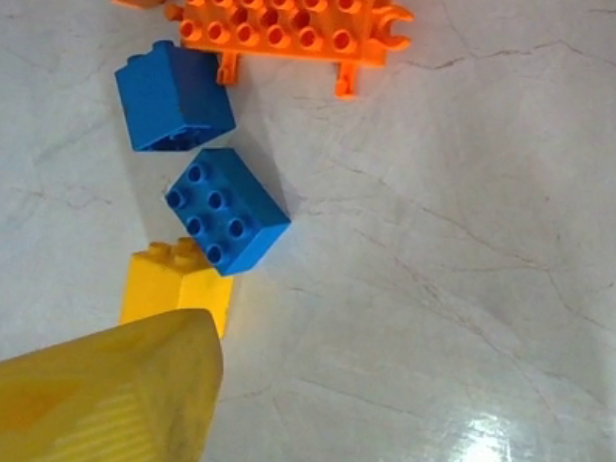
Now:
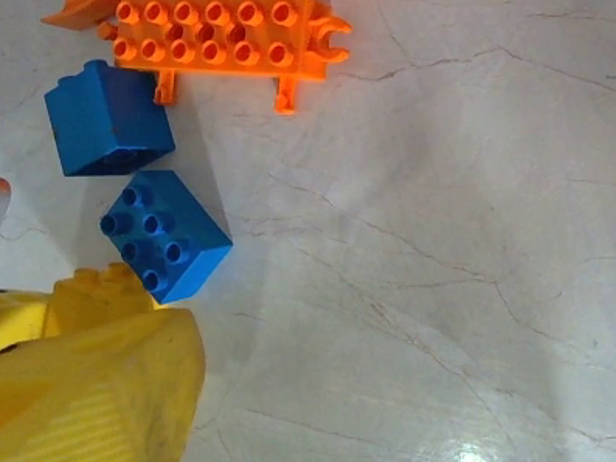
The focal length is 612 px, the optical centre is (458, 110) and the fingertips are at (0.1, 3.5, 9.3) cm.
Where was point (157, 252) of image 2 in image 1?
[221, 227]
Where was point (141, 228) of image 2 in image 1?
[206, 204]
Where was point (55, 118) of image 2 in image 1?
[125, 95]
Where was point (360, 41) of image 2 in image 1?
[421, 29]
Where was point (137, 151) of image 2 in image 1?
[201, 129]
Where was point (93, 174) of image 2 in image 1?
[158, 149]
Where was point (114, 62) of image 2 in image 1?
[180, 43]
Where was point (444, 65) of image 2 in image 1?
[504, 56]
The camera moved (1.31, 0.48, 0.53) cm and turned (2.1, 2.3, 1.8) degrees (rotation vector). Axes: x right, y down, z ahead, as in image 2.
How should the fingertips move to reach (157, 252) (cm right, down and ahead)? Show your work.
In image 1: (221, 227)
Lens distortion: small
Without the rotation = (221, 227) rotated by (-2.1, -2.3, -1.8) degrees = (195, 261)
Parallax in x = 195 - 157 = 38 px
Pixels from centre = 195 - 458 = -263 px
Depth = (focal length * move right - pixels from centre * move ahead) / parallax = (612 * 1.31 - (-263) * 0.53) / 38 = (801.72 - (-139.39)) / 38 = 941.11 / 38 = 24.8 cm
Right of the camera = (x - centre x) * depth / focal length = (157 - 458) * 24.8 / 612 = -12.2 cm
Down from the camera = (y - centre y) * depth / focal length = (252 - 110) * 24.8 / 612 = 5.8 cm
From the fingertips = (right, down, depth) - fingertips = (-12.2, 5.8, 24.8) - (0.1, 3.5, 9.3) = (-12.3, 2.3, 15.5) cm
Between the fingers? no
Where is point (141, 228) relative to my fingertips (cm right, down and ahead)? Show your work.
In image 1: (206, 204)
Lens distortion: small
Without the rotation = (206, 204) rotated by (-2.1, -2.3, -1.8) degrees = (179, 237)
Parallax in x = 179 - 141 = 38 px
Pixels from centre = 179 - 458 = -279 px
Depth = (focal length * move right - pixels from centre * move ahead) / parallax = (612 * 1.31 - (-279) * 0.53) / 38 = (801.72 - (-147.87)) / 38 = 949.59 / 38 = 25.0 cm
Right of the camera: about -13.1 cm
Down from the camera: about 4.9 cm
From the fingertips = (right, down, depth) - fingertips = (-13.1, 4.9, 25.0) - (0.1, 3.5, 9.3) = (-13.2, 1.4, 15.7) cm
Between the fingers? no
